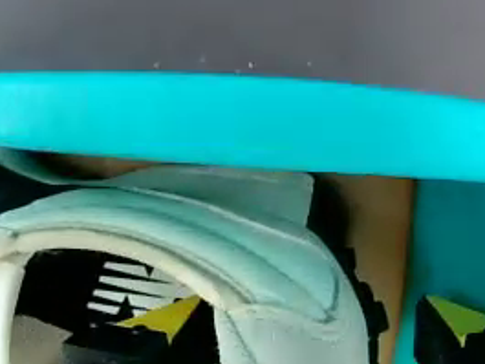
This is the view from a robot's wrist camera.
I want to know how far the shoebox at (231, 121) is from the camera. Somewhere near 0.039 m.
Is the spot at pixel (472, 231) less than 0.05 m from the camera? nope
